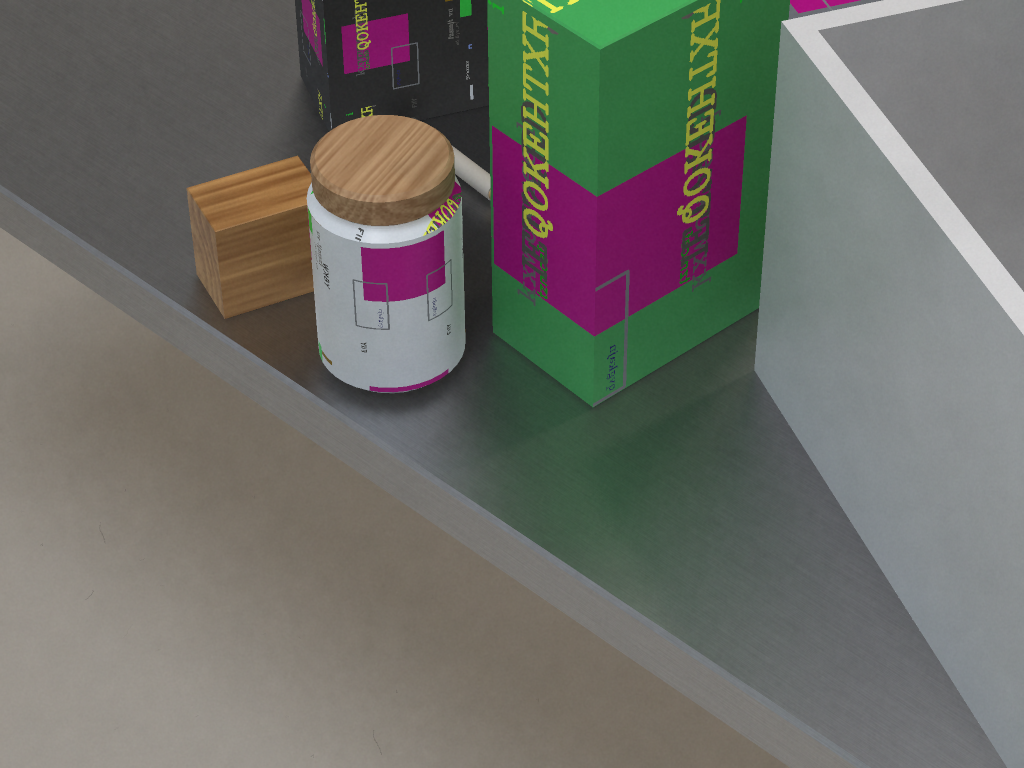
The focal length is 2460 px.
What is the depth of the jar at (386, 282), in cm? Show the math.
Real size ≈ 11.1 cm
Edge pixels: (381, 115), (390, 392)
Apparent size = √((390 - 381)² + (392 - 115)²) = 277 px
Distance from the camera = focal length × real size / apparent size = 2460 × 11.1 / 277 = 98.6 cm
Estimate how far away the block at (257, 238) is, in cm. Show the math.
Real size ≈ 5.7 cm
Edge pixels: (239, 173), (276, 302)
Apparent size = √((276 - 239)² + (302 - 173)²) = 134 px
Distance from the camera = focal length × real size / apparent size = 2460 × 5.7 / 134 = 104.6 cm
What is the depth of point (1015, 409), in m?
0.785
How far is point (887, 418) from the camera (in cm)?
88.8
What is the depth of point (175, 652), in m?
1.737
